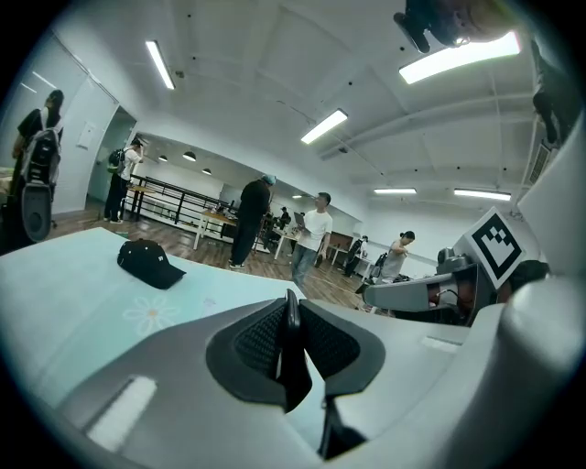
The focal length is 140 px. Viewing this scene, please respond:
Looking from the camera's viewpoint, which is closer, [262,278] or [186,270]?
[186,270]

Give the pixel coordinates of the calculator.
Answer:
(291, 342)

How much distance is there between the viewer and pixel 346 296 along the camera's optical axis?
8.907 ft

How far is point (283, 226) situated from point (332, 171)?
2491mm

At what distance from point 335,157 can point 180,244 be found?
14.754ft

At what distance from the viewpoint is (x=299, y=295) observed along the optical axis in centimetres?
68.4

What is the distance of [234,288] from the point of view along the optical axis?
0.545m

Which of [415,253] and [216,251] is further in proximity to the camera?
[415,253]

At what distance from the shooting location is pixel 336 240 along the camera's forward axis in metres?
6.030

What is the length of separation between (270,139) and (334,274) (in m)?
4.399

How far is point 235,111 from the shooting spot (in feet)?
9.083

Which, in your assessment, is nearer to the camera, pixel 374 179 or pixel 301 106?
pixel 301 106

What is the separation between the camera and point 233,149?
120.37 inches

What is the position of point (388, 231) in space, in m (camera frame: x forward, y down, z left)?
(4.298, 0.010, -3.425)

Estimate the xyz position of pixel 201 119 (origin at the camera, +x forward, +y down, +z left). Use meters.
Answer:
(2.517, -2.780, 2.230)

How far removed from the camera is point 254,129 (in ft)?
10.193

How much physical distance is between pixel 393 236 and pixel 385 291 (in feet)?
17.158

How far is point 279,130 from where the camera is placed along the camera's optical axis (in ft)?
11.000
